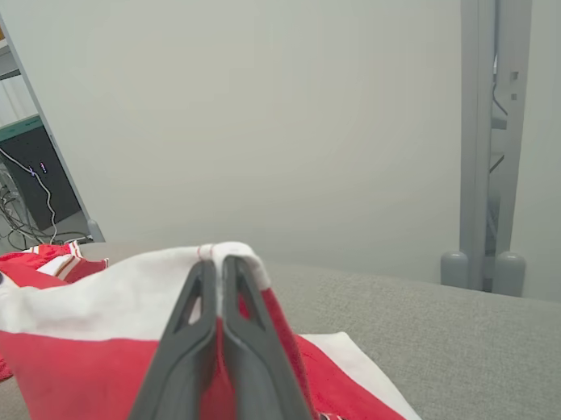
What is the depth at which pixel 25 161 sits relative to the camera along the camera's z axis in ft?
4.764

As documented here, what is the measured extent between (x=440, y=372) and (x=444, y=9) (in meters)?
0.435

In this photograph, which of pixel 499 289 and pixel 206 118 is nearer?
pixel 499 289

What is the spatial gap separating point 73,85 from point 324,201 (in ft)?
2.128

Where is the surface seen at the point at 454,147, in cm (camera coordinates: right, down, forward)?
(23.1, -8.4, 58.9)

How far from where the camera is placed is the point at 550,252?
1.960 feet

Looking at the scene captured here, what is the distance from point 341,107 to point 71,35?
61.2cm

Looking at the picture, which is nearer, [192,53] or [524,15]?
[524,15]

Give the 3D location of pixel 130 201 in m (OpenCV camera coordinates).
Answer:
(-0.383, -0.024, 0.972)

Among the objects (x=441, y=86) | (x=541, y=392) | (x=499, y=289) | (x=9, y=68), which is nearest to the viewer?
(x=541, y=392)

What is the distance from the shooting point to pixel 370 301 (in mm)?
392

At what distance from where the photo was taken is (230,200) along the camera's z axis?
81.5 cm

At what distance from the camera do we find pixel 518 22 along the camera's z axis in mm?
510

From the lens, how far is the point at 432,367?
30.4 cm

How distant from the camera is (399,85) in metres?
0.587

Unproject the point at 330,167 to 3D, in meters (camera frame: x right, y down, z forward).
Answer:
(0.079, -0.069, 0.681)

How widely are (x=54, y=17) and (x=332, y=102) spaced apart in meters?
0.647

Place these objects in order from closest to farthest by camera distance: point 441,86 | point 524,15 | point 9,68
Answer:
point 524,15, point 441,86, point 9,68

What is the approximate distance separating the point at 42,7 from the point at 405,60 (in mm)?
766

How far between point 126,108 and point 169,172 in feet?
0.546

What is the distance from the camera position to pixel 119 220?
3.369ft

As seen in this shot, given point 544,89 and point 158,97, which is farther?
point 158,97

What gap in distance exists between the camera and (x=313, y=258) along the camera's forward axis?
772 millimetres
